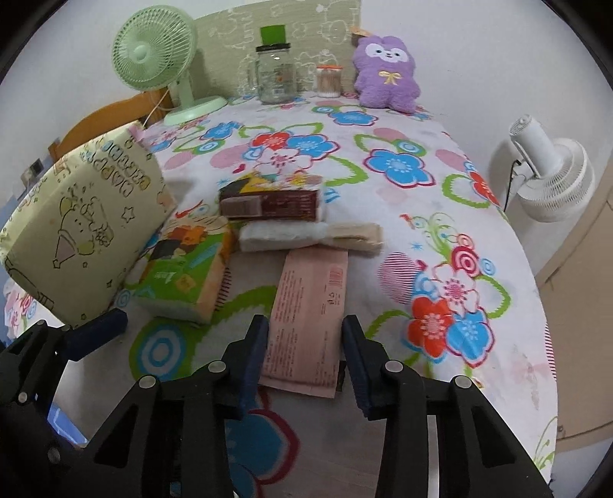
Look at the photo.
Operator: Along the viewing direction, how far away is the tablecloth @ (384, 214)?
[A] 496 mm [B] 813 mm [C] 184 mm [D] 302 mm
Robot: [C] 184 mm
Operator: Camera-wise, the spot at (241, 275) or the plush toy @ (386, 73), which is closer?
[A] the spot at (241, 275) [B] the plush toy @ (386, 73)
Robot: [A] the spot at (241, 275)
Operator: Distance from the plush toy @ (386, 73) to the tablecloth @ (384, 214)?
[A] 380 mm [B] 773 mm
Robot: [A] 380 mm
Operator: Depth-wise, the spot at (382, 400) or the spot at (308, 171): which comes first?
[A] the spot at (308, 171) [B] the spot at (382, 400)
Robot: [B] the spot at (382, 400)
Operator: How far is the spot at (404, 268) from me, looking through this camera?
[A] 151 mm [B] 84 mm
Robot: [A] 151 mm
